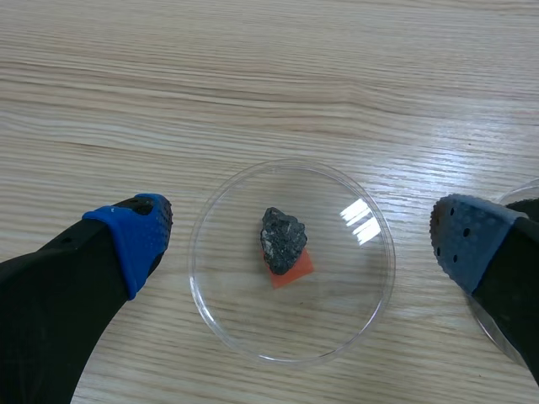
Input: Is the arm less likely to bump nearby things while moving the dark rough mineral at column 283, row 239 than while moving the petri dish at column 301, row 323?
Output: yes
Input: Set down on a tray, which would leave more free space on it, the dark rough mineral or the petri dish at column 301, row 323?
Output: the dark rough mineral
